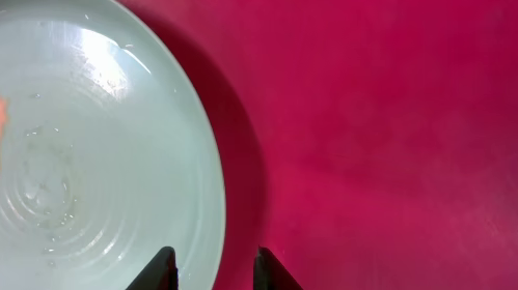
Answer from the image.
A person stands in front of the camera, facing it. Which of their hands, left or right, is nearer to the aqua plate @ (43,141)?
Right

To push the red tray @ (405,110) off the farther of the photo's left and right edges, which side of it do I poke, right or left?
Right

